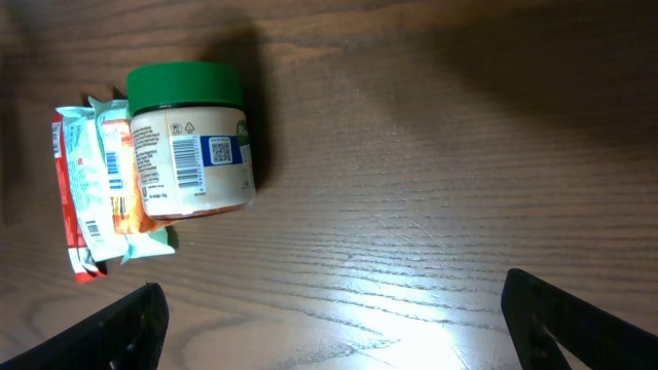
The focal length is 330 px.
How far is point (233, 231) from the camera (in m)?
0.247
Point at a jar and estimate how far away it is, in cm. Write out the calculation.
Pixel: (188, 123)
Edge pixels: (179, 62), (202, 215)
Apparent size = sqrt((202 - 179)**2 + (215 - 62)**2) = 155 px
Physical size ~ 8.4 cm
Depth = focal length * physical size / apparent size = 330 * 8.4 / 155 = 17.9 cm
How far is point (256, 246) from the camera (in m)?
0.241
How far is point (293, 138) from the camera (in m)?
0.221
